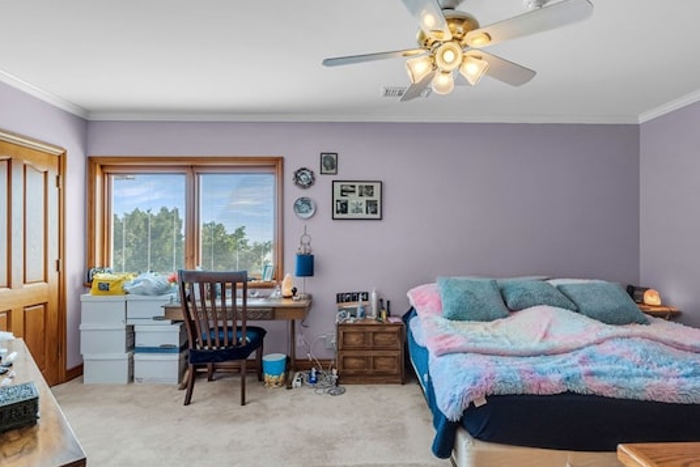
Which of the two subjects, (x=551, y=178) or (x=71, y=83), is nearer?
(x=71, y=83)

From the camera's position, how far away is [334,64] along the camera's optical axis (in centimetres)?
193

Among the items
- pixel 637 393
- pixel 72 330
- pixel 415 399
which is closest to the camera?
pixel 637 393

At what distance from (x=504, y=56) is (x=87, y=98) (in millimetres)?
3428

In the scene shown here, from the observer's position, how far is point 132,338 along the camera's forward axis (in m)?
3.62

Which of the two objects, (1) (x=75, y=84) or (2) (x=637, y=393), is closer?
(2) (x=637, y=393)

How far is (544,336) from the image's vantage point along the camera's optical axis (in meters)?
2.44

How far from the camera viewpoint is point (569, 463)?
169 centimetres

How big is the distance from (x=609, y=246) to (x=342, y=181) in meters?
2.76

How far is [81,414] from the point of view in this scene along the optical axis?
291 centimetres

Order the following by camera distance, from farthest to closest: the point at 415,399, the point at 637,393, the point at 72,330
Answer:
the point at 72,330
the point at 415,399
the point at 637,393

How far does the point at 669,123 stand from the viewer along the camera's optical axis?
11.3 feet

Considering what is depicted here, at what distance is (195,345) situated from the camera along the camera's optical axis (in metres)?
3.12

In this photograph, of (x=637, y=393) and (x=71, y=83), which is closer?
(x=637, y=393)

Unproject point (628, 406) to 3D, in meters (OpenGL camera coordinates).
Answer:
(1.24, -0.77, -1.68)

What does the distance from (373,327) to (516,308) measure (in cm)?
121

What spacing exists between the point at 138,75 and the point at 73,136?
1304 mm

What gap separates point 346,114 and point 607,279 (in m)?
3.10

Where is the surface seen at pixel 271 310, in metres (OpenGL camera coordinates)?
(-0.67, -0.67, -3.39)

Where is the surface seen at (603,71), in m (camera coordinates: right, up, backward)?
(1.83, 1.16, -2.72)

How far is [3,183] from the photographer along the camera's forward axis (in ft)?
9.73

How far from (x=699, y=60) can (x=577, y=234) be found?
1.73 metres

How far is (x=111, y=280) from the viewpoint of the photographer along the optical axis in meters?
3.53
